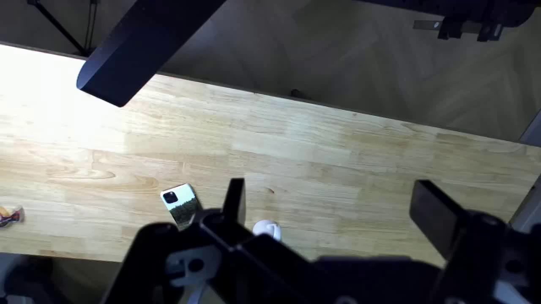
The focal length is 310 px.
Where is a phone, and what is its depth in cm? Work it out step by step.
Pixel: (179, 197)
Opposite edges: (169, 211), (196, 196)
Size in pixels = √((196 − 169)² + (211 − 196)²) = 31 px
Actual size ≈ 7.5 cm
Distance = focal length × actual size ÷ size in pixels = 310 × 7.5 ÷ 31 = 75.0 cm
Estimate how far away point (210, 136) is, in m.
0.69
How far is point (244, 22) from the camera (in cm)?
127.3
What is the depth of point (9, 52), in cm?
58.1
